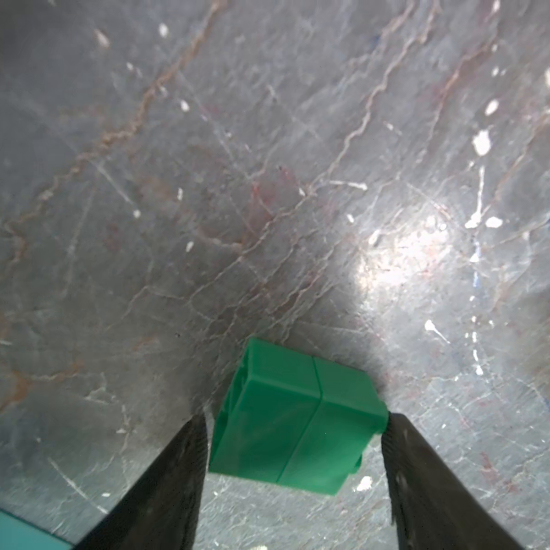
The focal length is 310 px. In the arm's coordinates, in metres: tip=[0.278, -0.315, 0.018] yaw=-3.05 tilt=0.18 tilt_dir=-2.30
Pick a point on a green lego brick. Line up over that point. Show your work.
Green lego brick: pixel (295, 418)
Where the gripper would land: (296, 436)
Offset right in the picture ≈ -0.002 m
Offset up in the picture ≈ 0.020 m
Picture right, in the arm's axes = (cos(yaw), sin(yaw)) = (cos(-3.05), sin(-3.05)) = (-0.996, -0.091)
Picture up, in the arm's axes = (-sin(yaw), cos(yaw)) = (0.091, -0.996)
Move = offset right · picture right + offset up · picture up = -0.002 · (-0.996, -0.091) + 0.020 · (0.091, -0.996) = (0.004, -0.020) m
New position = tip + move = (0.278, -0.315) + (0.004, -0.020) = (0.282, -0.335) m
Distance to move = √(0.004² + (-0.020)²) = 0.02040 m
Already lined up (within 0.02 m)? 0.02040 ≥ 0.02, so no
